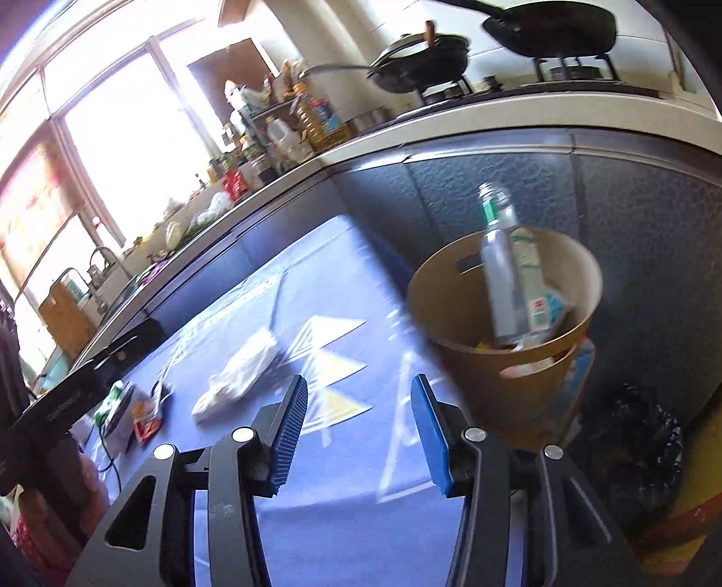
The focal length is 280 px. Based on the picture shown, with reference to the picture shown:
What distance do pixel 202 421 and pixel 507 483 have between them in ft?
0.98

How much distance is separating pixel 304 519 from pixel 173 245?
4.053ft

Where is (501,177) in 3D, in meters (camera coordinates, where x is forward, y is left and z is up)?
(0.378, -0.241, 0.224)

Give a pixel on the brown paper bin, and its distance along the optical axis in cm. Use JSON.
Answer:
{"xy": [481, 376], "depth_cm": 22.0}

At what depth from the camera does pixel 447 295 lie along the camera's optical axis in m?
0.35

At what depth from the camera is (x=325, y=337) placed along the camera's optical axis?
10.12 inches

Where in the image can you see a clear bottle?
(497, 267)

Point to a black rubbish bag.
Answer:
[641,447]

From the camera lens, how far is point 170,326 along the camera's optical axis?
28.93 inches

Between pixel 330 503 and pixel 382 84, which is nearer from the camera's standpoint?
pixel 330 503

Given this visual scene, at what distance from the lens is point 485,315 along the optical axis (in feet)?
1.23

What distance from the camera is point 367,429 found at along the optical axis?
0.17 meters

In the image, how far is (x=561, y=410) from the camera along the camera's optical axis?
0.990 feet

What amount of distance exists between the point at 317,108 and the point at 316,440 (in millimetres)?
1137

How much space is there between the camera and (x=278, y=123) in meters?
0.97

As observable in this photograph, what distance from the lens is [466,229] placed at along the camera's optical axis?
1.757ft

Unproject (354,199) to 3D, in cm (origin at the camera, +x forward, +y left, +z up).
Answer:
(84.7, 0.8, 36.2)

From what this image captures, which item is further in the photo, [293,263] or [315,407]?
[293,263]

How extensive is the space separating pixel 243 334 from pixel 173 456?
0.987 ft

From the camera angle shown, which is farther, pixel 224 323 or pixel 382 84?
pixel 382 84
